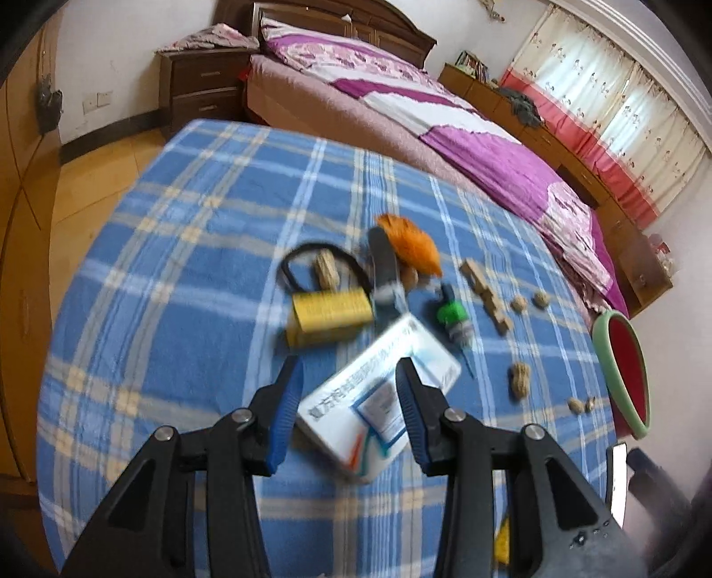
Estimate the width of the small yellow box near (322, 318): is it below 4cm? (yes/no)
Yes
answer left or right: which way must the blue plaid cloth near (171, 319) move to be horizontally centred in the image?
Right
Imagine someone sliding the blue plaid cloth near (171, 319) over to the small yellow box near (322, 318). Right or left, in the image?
Right
